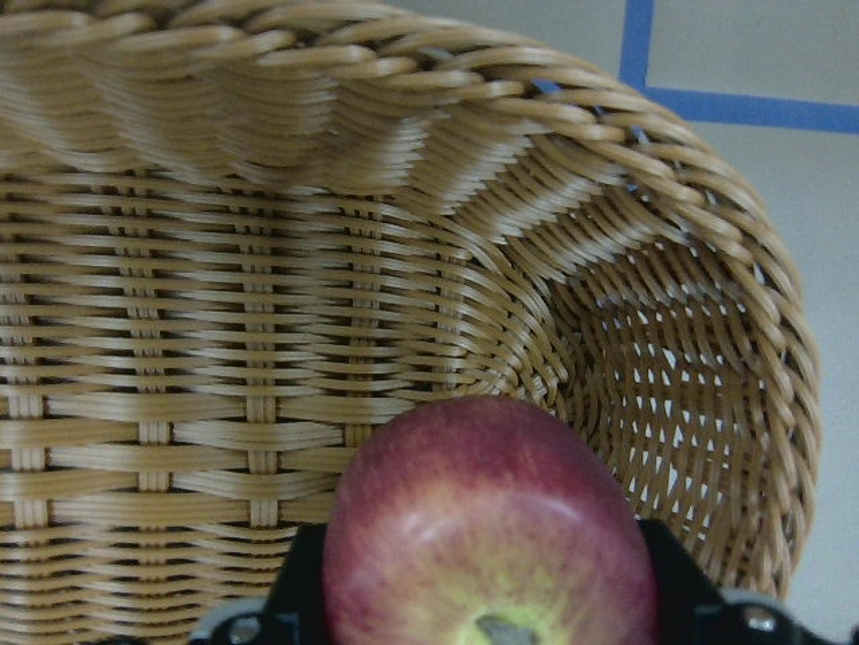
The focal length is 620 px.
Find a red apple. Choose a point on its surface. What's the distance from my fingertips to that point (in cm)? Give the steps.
Where the fingertips would meet: pixel (478, 547), depth: about 16.0 cm
Red apple: pixel (481, 530), depth: about 12.5 cm
Ahead = object depth - fingertip depth = 12.5 - 16.0 = -3.5 cm
Right of the fingertips: about -0.2 cm
Down from the fingertips: about -1.6 cm
Distance = sqrt(ahead^2 + right^2 + down^2) = sqrt((-3.5)^2 + (-0.2)^2 + (-1.6)^2) = 3.9 cm
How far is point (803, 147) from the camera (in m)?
0.24
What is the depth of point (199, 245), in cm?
18.3
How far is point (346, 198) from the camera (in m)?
0.19
